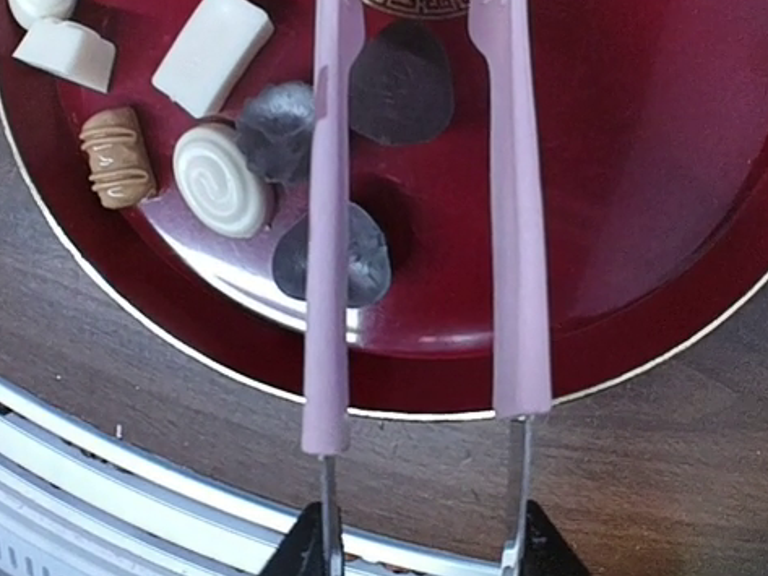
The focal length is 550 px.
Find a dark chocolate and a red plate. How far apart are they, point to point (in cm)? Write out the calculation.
Dark chocolate: at (400, 81), depth: about 14.1 cm
Red plate: at (703, 0), depth: about 15.4 cm
Offset across the image: about 10.6 cm
Depth offset = 15.4 - 14.1 = 1.3 cm
Total distance = sqrt(offset across the image^2 + depth offset^2) = sqrt(10.6^2 + 1.3^2) = 10.7 cm
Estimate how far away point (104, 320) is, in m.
0.18
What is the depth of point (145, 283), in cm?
16.0
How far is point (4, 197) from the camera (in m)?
0.17
